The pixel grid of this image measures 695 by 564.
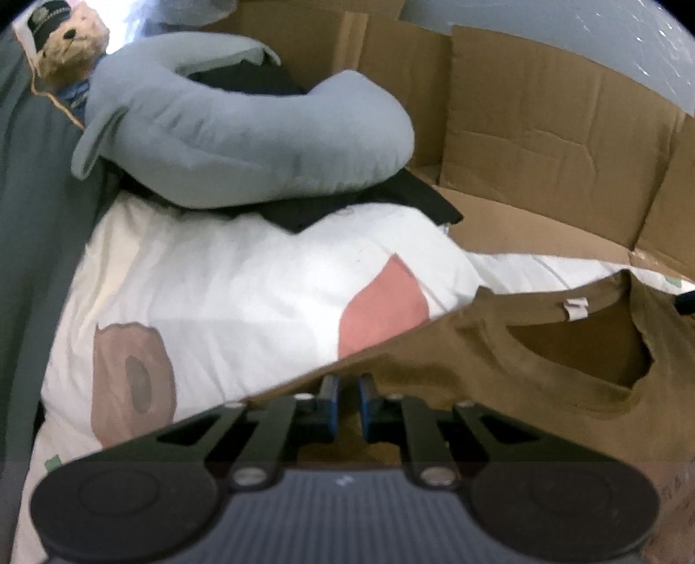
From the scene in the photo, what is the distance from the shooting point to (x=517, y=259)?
10.18 inches

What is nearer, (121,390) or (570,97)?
(121,390)

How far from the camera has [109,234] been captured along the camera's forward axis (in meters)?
0.184

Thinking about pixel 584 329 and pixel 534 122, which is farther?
pixel 534 122

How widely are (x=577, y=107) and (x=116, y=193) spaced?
46.5cm

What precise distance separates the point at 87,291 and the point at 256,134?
0.166 metres

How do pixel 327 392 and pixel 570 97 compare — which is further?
pixel 570 97

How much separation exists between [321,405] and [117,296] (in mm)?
175

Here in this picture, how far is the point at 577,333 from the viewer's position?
0.644ft

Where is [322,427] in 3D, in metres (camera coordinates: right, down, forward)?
(-0.008, 0.039, 0.087)

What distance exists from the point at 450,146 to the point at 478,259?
181 mm

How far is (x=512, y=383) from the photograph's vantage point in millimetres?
168

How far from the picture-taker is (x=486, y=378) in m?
0.170

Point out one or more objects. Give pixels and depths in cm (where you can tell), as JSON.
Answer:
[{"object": "brown T-shirt", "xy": [499, 368], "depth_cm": 17.4}, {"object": "white patterned bedsheet", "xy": [243, 295], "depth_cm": 17.5}, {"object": "teddy bear", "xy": [70, 39]}, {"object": "grey-blue neck pillow", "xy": [226, 143], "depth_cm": 16.8}]

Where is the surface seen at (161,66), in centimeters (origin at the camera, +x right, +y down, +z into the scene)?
(-15.0, -18.2, 16.5)

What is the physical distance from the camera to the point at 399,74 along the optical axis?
0.955 feet

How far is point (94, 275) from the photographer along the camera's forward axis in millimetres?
173

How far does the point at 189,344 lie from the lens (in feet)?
0.534
